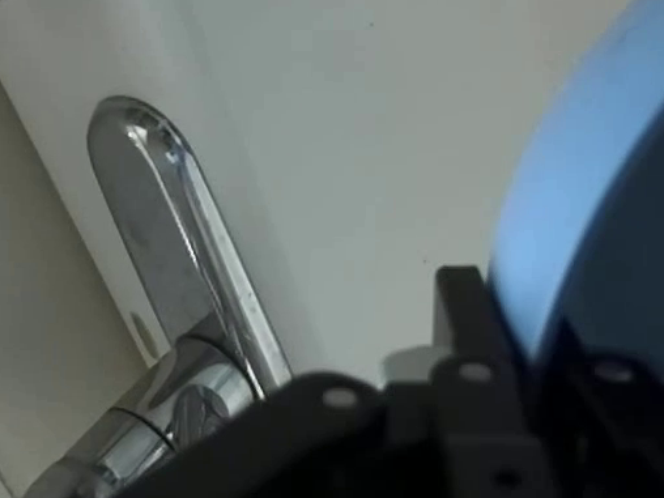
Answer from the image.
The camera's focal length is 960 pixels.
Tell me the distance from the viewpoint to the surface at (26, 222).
Approximately 46.2 centimeters.
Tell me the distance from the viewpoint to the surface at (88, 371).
Approximately 50.6 centimeters.
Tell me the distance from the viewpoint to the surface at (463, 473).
Approximately 9.9 centimeters.
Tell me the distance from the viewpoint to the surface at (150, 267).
Approximately 41.9 centimeters.
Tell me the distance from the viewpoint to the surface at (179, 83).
Approximately 35.5 centimeters.
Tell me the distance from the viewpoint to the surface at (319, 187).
Approximately 40.3 centimeters.
